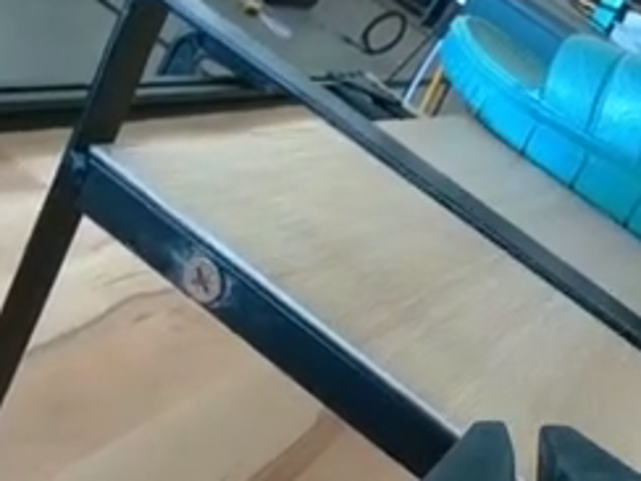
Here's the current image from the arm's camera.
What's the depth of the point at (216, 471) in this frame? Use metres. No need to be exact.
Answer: About 0.37 m.
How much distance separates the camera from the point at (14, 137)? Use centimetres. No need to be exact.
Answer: About 54 cm.
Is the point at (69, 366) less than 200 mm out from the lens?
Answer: No.
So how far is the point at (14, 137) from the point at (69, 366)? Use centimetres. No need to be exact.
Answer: About 21 cm.
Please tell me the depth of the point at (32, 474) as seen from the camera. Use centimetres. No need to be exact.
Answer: About 33 cm.
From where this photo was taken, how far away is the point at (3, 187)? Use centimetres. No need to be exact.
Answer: About 50 cm.
